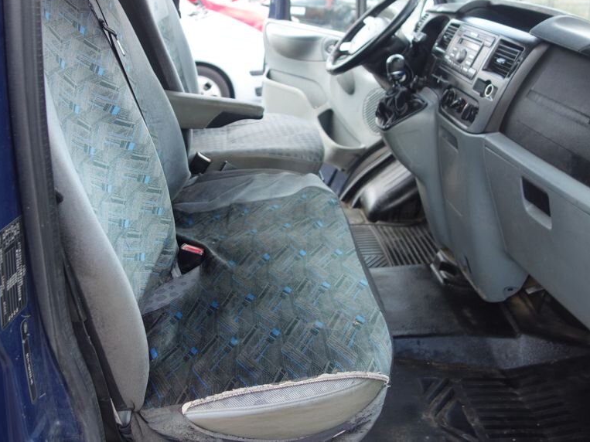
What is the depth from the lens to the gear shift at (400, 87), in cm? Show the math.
Opposite edges: (399, 53), (385, 130)
Real size parallel to the image plane ≈ 21.2 cm
Size in pixels = √((399 - 385)² + (130 - 53)²) = 78 px
Focal length ≈ 620 px
Depth = focal length × real size / size in pixels = 620 × 21.2 / 78 = 168.5 cm
